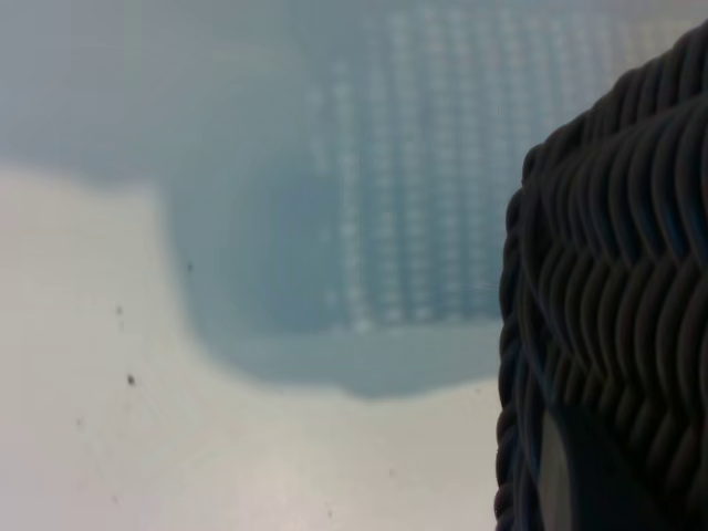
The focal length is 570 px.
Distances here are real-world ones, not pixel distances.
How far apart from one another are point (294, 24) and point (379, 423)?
0.187 metres

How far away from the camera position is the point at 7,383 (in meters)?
0.239

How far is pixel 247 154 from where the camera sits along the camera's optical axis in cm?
25.3

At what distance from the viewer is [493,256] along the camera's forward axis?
0.272m

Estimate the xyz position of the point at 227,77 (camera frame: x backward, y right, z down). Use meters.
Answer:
(-0.249, -0.058, -0.075)

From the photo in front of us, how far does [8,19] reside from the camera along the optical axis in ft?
0.757

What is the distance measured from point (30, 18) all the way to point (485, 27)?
196mm

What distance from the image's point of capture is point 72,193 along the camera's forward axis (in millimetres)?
239

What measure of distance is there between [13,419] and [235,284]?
0.106m

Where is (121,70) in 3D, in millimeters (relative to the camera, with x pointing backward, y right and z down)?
(-240, -100, -75)

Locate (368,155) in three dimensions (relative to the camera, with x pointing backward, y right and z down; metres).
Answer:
(-0.264, 0.004, -0.044)

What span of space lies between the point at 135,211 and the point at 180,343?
0.060 m

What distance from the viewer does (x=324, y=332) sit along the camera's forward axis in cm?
26.5

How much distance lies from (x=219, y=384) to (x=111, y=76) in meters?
0.139

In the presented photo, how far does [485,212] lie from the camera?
27.0 cm

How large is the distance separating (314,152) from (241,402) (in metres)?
0.118

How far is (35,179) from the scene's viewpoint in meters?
0.236

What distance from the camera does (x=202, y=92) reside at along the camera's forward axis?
248 millimetres
